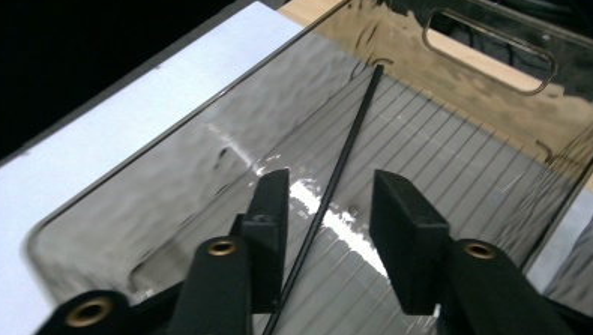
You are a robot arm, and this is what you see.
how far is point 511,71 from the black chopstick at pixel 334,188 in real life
15.6cm
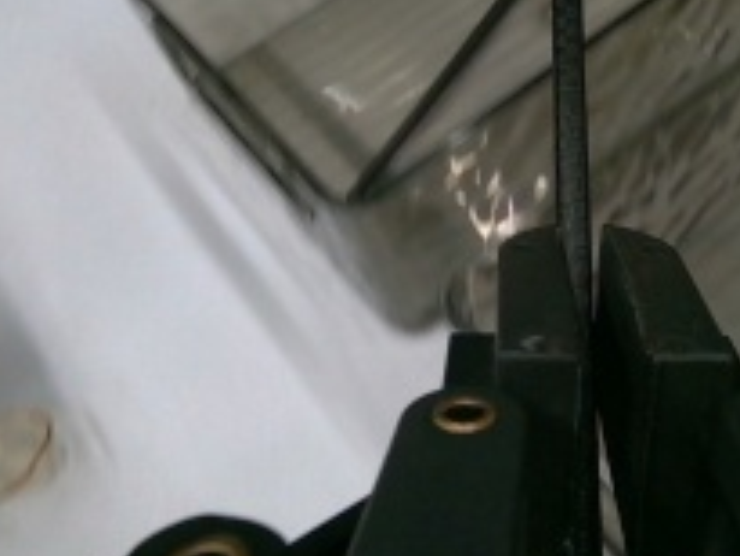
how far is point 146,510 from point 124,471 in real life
1.5cm
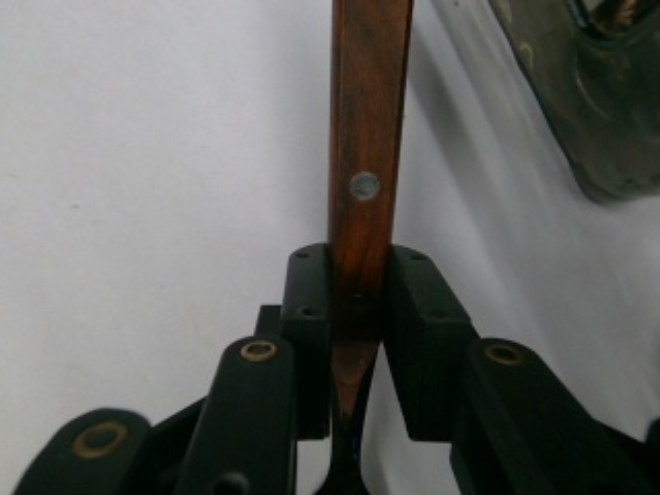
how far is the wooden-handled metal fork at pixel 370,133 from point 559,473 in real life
5.9cm
